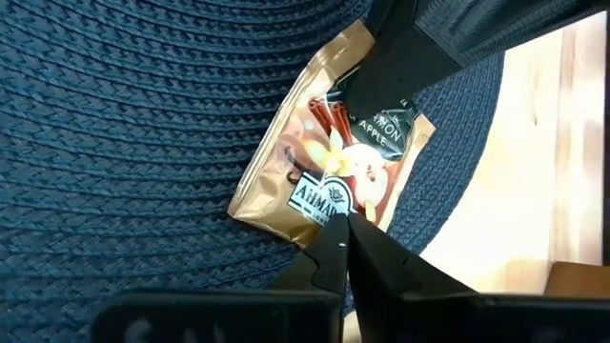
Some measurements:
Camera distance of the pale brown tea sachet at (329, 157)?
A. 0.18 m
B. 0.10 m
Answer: B.
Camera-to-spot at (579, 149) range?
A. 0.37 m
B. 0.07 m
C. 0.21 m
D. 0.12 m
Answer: C.
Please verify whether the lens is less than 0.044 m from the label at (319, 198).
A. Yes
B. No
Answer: B.
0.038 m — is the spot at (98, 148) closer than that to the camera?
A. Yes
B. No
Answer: B.
